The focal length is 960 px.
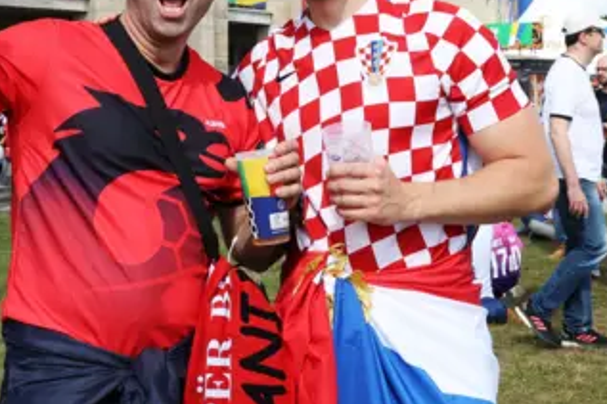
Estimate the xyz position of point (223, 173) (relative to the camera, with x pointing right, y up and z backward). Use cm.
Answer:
(-21, 8, -252)

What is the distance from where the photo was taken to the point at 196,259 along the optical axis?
2.41m

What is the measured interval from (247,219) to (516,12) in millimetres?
78087

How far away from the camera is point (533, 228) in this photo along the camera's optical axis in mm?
13268

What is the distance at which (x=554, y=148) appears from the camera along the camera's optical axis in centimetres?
803

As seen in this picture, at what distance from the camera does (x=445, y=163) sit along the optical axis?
8.38ft

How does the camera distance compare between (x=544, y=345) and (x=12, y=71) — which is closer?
(x=12, y=71)

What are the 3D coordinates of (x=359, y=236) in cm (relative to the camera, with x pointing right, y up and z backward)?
(14, -9, -251)

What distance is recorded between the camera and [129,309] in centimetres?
229

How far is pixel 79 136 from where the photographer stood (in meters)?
2.35

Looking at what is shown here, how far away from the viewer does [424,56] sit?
2491 mm

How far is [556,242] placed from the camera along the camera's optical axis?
12.7m

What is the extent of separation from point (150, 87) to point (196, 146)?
19 centimetres

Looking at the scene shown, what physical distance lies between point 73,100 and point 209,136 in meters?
0.37

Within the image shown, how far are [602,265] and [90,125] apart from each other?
9.99 meters

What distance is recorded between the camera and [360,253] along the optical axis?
2.50m

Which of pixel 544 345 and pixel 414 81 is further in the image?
pixel 544 345

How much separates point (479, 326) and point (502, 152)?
1.47 feet

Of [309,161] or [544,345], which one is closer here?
[309,161]

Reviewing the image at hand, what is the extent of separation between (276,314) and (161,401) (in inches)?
14.0

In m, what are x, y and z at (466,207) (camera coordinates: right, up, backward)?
(0.40, -0.01, -2.40)
